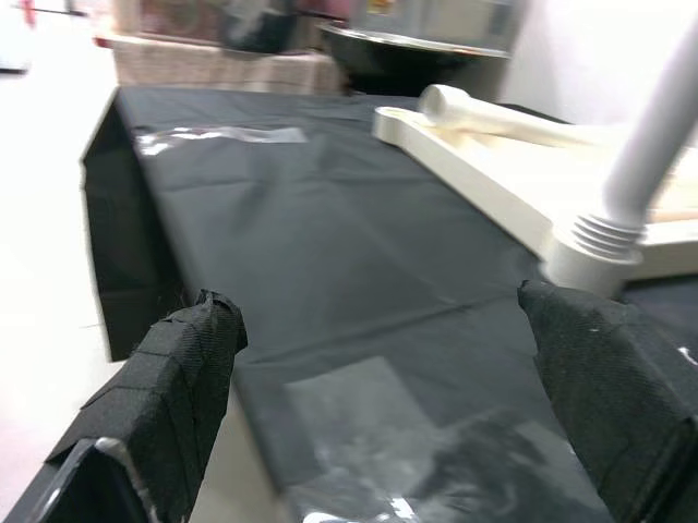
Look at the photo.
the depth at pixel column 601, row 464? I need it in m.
0.075 m
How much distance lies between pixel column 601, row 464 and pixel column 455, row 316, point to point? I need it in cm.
18.6 cm
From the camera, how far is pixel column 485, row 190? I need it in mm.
412 mm
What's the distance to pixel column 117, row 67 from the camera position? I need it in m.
0.933 m
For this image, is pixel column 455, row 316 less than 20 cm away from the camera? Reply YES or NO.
NO
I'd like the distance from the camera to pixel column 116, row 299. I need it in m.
0.776 m
